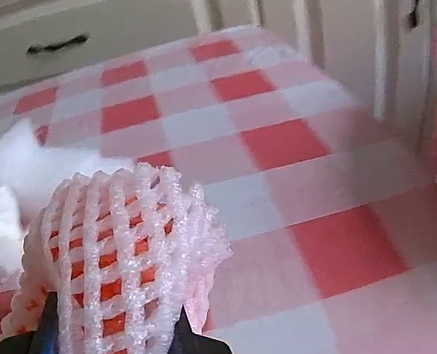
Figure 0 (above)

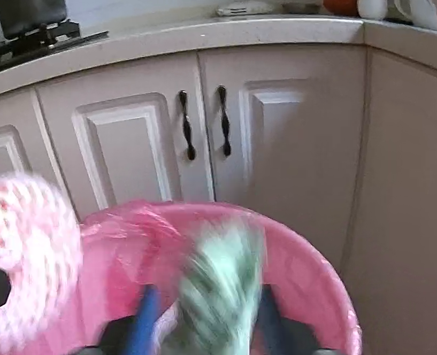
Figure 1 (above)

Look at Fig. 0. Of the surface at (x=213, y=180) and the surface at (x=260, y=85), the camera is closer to the surface at (x=213, y=180).
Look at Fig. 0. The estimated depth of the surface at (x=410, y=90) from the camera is 665 mm.
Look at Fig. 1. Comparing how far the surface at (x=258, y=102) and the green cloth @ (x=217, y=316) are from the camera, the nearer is the green cloth @ (x=217, y=316).
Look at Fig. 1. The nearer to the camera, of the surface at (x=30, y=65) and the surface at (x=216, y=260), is the surface at (x=216, y=260).
